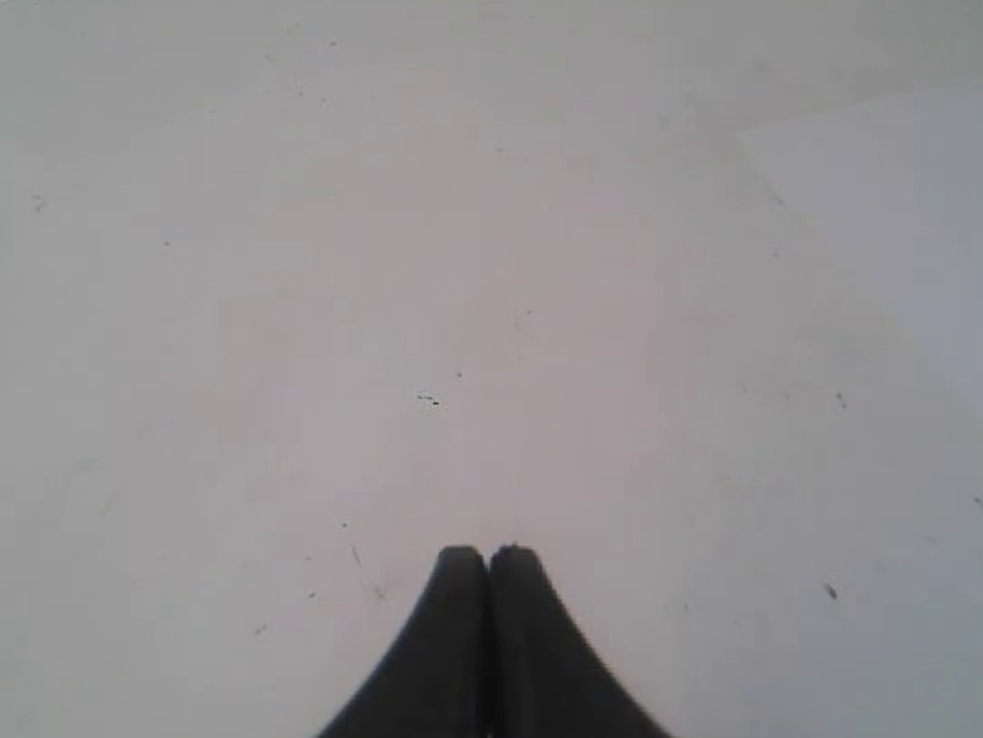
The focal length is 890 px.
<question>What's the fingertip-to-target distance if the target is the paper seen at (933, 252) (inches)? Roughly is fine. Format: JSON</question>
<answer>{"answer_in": 11}</answer>
